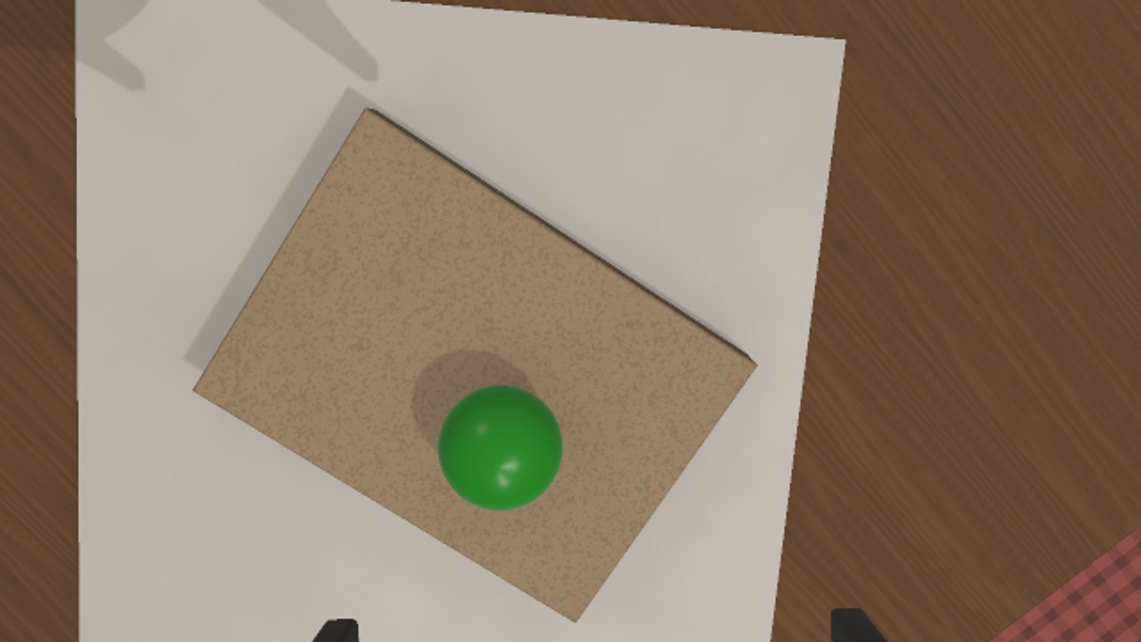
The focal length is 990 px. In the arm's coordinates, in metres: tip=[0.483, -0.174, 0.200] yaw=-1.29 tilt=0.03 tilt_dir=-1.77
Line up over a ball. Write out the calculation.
Ball: pixel (500, 448)
Where the gripper would land: (571, 340)
Error right in the picture ≈ -0.024 m
Error up in the picture ≈ -0.026 m
Picture right, in the arm's axes = (cos(yaw), sin(yaw)) = (cos(-1.29), sin(-1.29)) = (0.277, -0.961)
Picture up, in the arm's axes = (-sin(yaw), cos(yaw)) = (0.961, 0.277)
Move = error right * picture right + error up * picture up = -0.024 * (0.277, -0.961) + (-0.026) * (0.961, 0.277) = (-0.032, 0.016) m
Goal = tip + move = (0.483, -0.174) + (-0.032, 0.016) = (0.451, -0.158) m
Distance to move = sqrt((-0.032)^2 + 0.016^2) = 0.036 m
Lined up already (within 0.02 m)? 0.036 >= 0.02, so no
